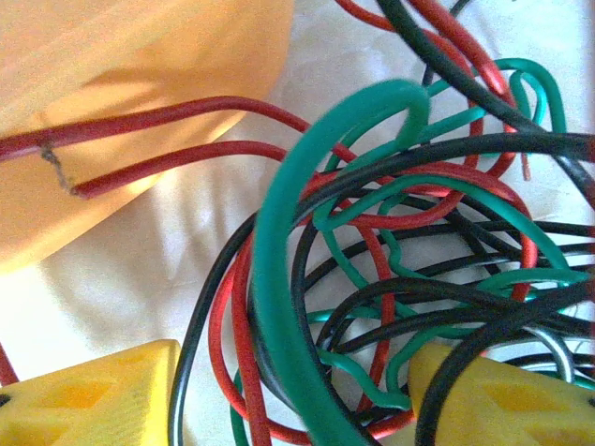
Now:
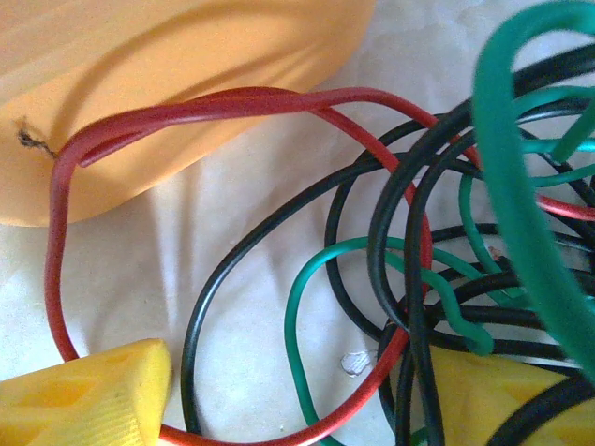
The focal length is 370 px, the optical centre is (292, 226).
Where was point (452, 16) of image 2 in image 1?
[368, 43]
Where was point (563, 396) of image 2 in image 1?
on the gripper
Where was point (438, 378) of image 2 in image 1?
on the gripper
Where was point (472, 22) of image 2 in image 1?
[387, 48]
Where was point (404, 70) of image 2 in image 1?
[325, 98]
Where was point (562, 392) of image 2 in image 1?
on the gripper
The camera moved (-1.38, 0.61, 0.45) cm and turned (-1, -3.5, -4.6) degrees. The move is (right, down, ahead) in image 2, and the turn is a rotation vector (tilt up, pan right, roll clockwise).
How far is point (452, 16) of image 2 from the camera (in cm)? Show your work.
Match in image 1: (368, 43)
Lens distortion: small
Corrected for the turn = (368, 43) rotated by (1, 3.5, 4.6) degrees = (408, 40)
Parallax in x = 408 - 452 = -44 px
Pixels from centre = 408 - 292 = 116 px
Depth = (focal length * move right - pixels from centre * move ahead) / parallax = (370 * (-1.38) - 116 * 0.45) / (-44) = (-510.6 - 52.2) / (-44) = -562.8 / (-44) = 12.8 cm
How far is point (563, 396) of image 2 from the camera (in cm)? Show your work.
Match in image 1: it moves with the camera, so can't triangulate
Depth by eye: about 5.9 cm
